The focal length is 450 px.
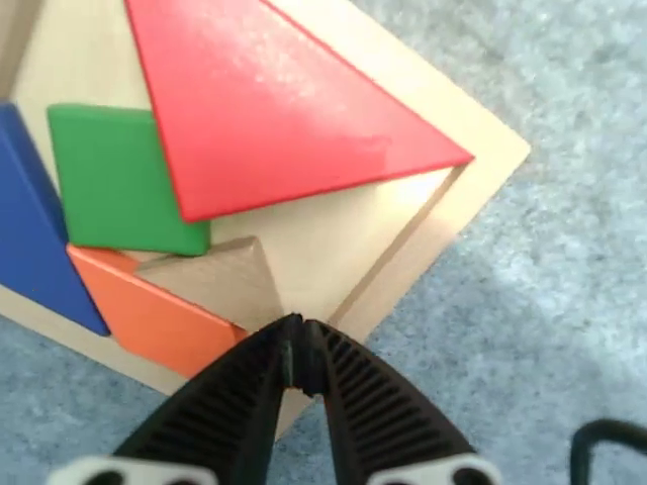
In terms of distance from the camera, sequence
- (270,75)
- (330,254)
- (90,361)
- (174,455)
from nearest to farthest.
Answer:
(174,455) → (270,75) → (330,254) → (90,361)

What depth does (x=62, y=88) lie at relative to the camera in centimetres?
11.0

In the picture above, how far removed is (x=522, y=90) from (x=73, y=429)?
7.13 inches

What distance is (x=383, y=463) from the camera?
0.254ft

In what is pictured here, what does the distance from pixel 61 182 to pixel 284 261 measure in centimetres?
5.9

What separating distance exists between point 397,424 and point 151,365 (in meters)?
0.09

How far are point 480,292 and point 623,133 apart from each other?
0.06 m

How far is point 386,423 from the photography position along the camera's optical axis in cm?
8.7

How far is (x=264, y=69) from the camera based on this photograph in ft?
0.33

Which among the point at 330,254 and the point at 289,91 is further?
the point at 330,254

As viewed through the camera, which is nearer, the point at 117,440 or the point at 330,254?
the point at 330,254

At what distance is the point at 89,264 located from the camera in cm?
12.3

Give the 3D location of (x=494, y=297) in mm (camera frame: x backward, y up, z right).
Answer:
(-136, -16, 47)

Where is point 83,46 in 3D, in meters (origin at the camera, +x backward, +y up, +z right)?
(-0.106, 0.045, -0.059)

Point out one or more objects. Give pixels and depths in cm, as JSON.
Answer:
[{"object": "tan triangle", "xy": [218, 278], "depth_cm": 12.6}, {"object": "red triangle", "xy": [274, 100], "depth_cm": 10.2}]

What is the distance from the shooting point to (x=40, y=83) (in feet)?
0.36

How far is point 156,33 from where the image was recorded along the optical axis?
0.317 ft

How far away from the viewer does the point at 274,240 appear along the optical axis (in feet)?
0.41
